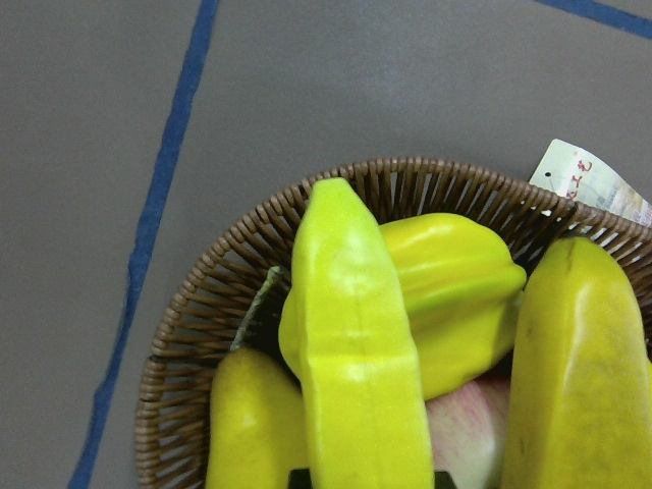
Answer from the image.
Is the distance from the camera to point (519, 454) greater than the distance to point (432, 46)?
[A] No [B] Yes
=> [A] No
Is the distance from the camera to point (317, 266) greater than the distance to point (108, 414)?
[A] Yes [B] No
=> [B] No
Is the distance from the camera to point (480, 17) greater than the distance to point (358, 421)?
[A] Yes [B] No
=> [A] Yes
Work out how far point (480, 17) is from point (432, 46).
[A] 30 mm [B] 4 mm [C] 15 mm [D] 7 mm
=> [A] 30 mm
